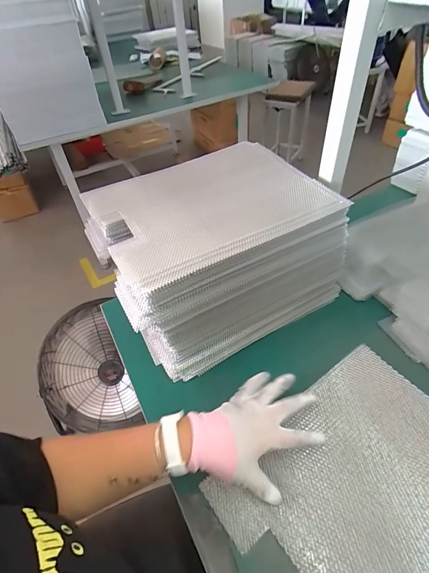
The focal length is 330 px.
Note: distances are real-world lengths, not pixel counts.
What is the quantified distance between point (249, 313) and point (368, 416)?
22.2cm

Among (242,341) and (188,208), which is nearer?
(242,341)

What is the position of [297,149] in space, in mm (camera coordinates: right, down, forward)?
(577, -953, 2288)

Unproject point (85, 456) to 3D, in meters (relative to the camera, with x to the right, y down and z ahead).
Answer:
(-0.150, 0.197, 0.381)

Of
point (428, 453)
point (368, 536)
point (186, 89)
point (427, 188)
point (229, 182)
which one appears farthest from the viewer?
point (186, 89)

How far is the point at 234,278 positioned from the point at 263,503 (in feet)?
0.937

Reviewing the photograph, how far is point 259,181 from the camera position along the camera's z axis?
2.012ft

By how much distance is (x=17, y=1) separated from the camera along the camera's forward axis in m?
0.870

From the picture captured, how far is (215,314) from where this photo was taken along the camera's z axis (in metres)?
0.473

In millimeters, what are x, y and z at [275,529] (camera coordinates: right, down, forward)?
(72, 285, 385)

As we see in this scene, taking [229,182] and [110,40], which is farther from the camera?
[110,40]

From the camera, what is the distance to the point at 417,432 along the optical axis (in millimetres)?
445

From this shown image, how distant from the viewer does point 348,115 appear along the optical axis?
0.472 metres

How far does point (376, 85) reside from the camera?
7.688 feet

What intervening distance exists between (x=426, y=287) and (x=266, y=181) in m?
0.322

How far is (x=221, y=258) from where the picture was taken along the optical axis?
42.2cm

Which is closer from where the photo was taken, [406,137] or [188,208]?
[188,208]

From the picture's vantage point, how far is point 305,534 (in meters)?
0.380

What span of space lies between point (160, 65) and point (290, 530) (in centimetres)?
203.9

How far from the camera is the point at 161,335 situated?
1.493 feet

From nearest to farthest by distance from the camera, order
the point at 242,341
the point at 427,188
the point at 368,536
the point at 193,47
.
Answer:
the point at 368,536
the point at 242,341
the point at 427,188
the point at 193,47

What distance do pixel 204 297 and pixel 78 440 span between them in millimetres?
231

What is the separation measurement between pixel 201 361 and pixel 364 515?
0.928 feet
